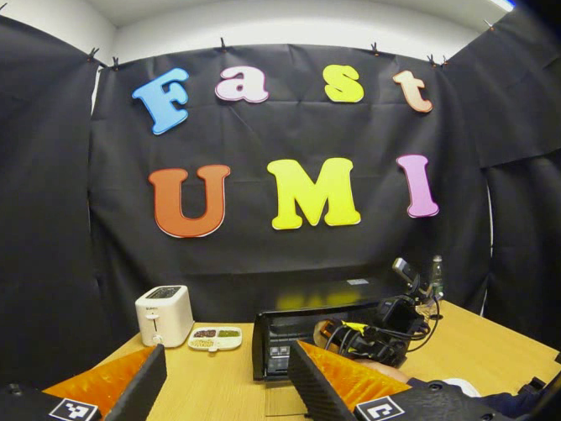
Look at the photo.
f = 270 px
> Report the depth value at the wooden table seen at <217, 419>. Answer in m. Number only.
0.295
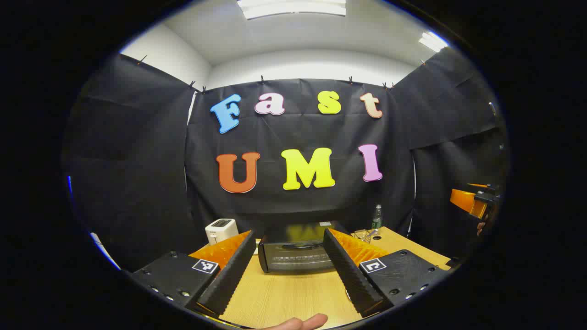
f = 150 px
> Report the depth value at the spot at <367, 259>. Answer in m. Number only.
0.074
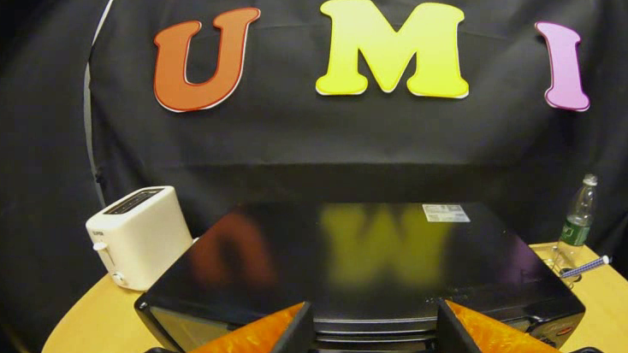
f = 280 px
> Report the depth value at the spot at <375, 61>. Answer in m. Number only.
0.507
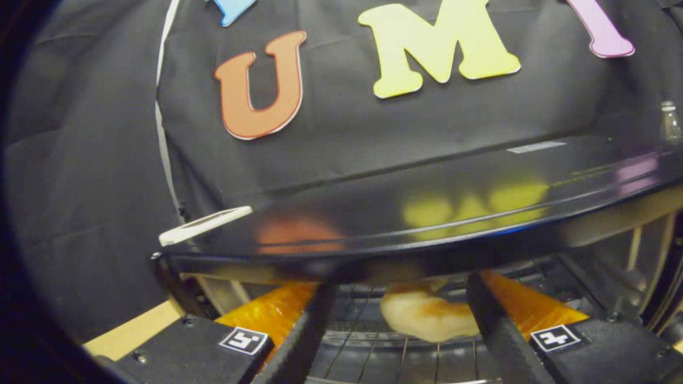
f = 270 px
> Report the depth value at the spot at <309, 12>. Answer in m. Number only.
0.592
